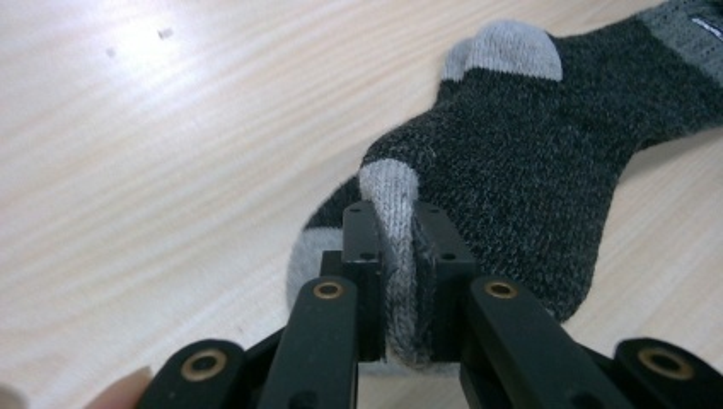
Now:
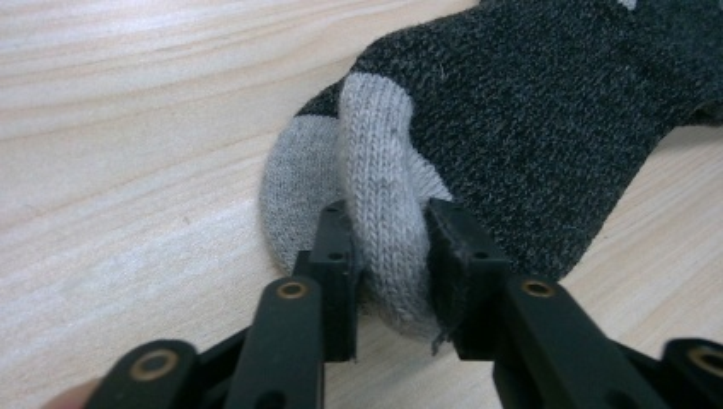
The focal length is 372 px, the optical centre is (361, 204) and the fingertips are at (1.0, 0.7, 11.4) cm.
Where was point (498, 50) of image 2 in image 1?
[461, 137]
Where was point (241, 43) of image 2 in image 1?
[256, 184]
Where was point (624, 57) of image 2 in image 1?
[565, 119]
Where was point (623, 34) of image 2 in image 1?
[558, 102]
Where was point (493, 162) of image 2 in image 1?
[481, 223]
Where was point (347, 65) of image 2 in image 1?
[338, 178]
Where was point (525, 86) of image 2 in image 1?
[487, 162]
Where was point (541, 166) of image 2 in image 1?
[520, 217]
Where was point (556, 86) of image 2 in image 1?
[515, 155]
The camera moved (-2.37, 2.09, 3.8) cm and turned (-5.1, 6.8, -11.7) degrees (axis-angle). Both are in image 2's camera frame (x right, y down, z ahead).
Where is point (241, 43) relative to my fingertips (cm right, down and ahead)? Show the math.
In image 1: (256, 184)
Lens distortion: small
With the camera's turn undone = (256, 184) rotated by (5.1, -6.8, 11.7) degrees = (215, 122)
Parallax in y = 122 − 43 = 79 px
Pixels from centre = 122 − 204 = -82 px
Depth = (focal length × move down − pixels from centre × move ahead) ÷ parallax = (372 × 2.09 − (-82) × 3.8) ÷ 79 = (777.48 − (-311.6)) ÷ 79 = 1089.08 ÷ 79 = 13.8 cm
Right of the camera = (x − centre x) × depth ÷ focal length = (241 − 361) × 13.8 ÷ 372 = -4.5 cm
Down from the camera = (y − centre y) × depth ÷ focal length = (43 − 204) × 13.8 ÷ 372 = -6.0 cm
From the fingertips = (right, down, depth) − fingertips = (-4.5, -6.0, 13.8) − (1.0, 0.7, 11.4) = (-5.5, -6.7, 2.4) cm
If I closed now, would that point be between the fingertips? no
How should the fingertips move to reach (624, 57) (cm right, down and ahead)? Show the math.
In image 1: (565, 119)
Lens distortion: small
With the camera's turn undone = (565, 119) rotated by (5.1, -6.8, 11.7) degrees = (530, 127)
Parallax in x = 530 − 624 = -94 px
Pixels from centre = 530 − 361 = 169 px
Depth = (focal length × move right − pixels from centre × move ahead) ÷ parallax = (372 × (-2.37) − 169 × 3.8) ÷ (-94) = (-881.64 − 642.2) ÷ (-94) = -1523.84 ÷ (-94) = 16.2 cm
Right of the camera ≈ 11.6 cm
Down from the camera ≈ -6.5 cm
From the fingertips = (right, down, depth) − fingertips = (11.6, -6.5, 16.2) − (1.0, 0.7, 11.4) = (10.6, -7.2, 4.8) cm
If I closed now, would that point be between the fingertips? no
